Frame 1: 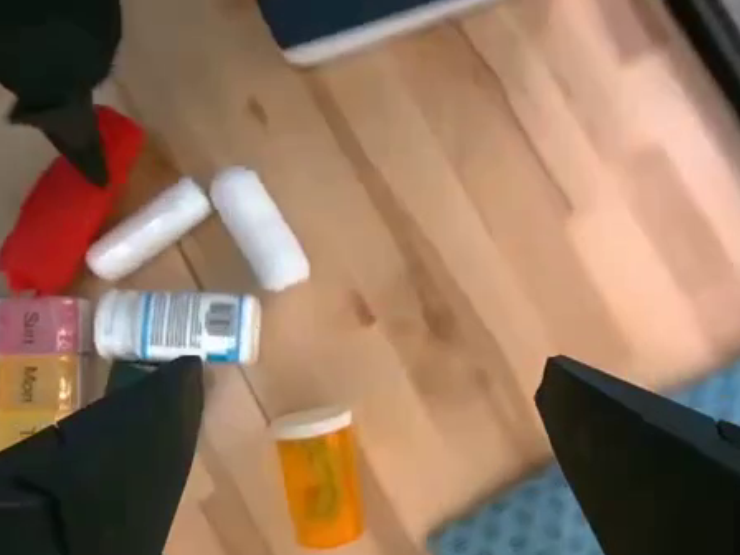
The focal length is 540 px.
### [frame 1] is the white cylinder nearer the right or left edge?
Left.

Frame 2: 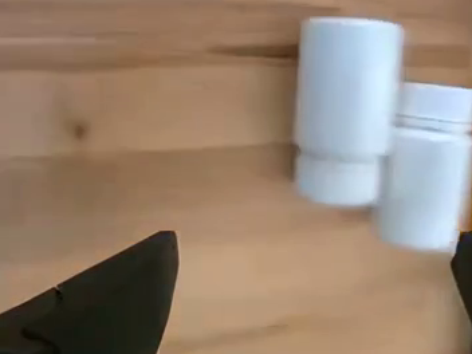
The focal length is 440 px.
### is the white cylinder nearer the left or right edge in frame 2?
Right.

